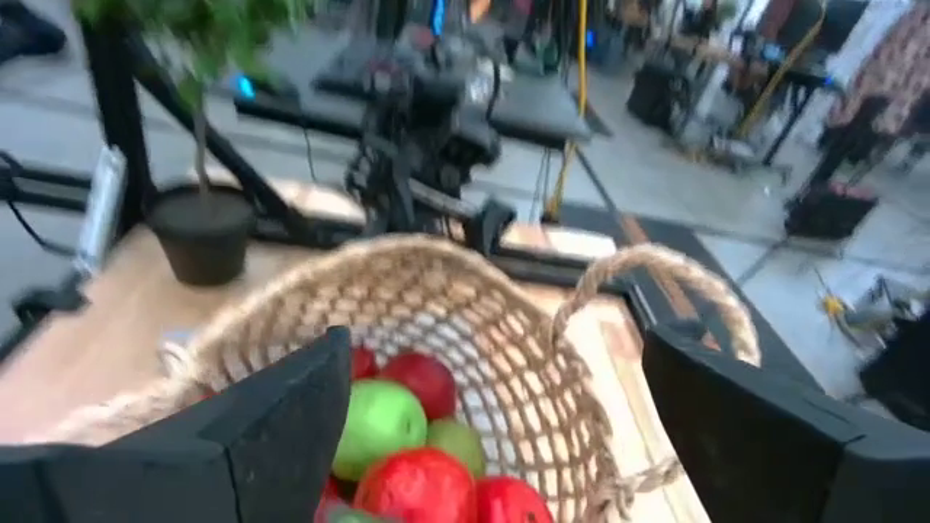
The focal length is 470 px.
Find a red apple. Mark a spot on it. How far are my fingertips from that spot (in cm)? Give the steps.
Where the fingertips would meet: pixel (508, 345), depth: about 10.9 cm
Red apple: pixel (414, 369), depth: about 41.8 cm
Forward = object depth - fingertip depth = 41.8 - 10.9 = 30.9 cm
Right of the fingertips: about -5.4 cm
Down from the fingertips: about 7.4 cm
Straight-line distance = sqrt(forward^2 + right^2 + down^2) = sqrt(30.9^2 + (-5.4)^2 + 7.4^2) = 32.2 cm
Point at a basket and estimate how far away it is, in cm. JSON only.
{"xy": [422, 297], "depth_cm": 41.6}
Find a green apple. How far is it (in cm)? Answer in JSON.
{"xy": [385, 419], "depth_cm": 34.2}
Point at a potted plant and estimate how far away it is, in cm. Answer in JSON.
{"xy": [208, 35], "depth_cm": 39.5}
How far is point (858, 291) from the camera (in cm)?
281.0
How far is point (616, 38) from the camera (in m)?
5.17
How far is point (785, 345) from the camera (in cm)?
218.9
